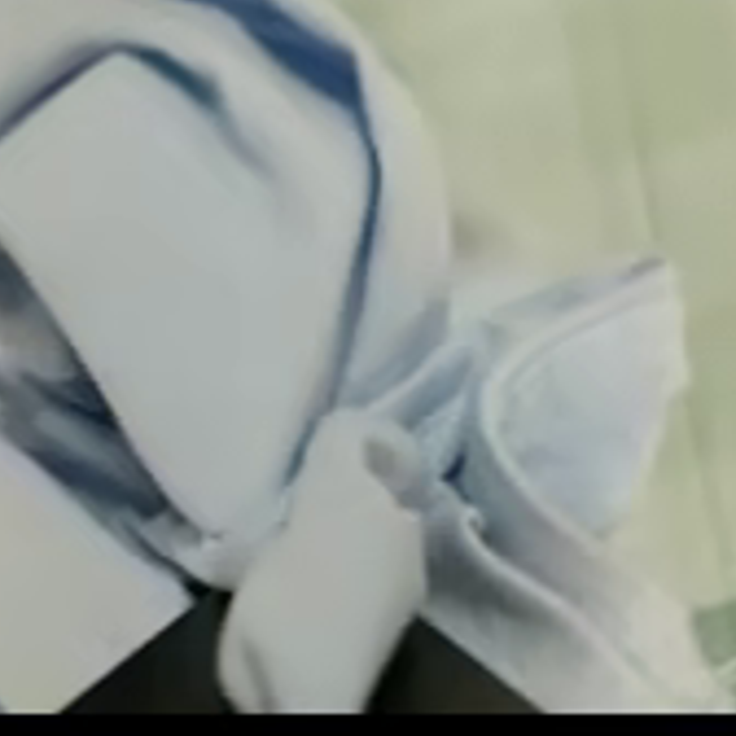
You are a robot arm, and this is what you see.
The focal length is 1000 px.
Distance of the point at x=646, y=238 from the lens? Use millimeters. 293 millimeters.
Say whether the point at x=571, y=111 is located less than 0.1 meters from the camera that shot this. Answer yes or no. No.
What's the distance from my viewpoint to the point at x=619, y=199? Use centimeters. 29.2 centimeters.
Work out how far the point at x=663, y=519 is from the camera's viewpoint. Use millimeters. 308 millimeters.
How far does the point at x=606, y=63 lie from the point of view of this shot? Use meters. 0.286 meters.
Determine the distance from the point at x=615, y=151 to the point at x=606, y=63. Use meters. 0.024 meters.
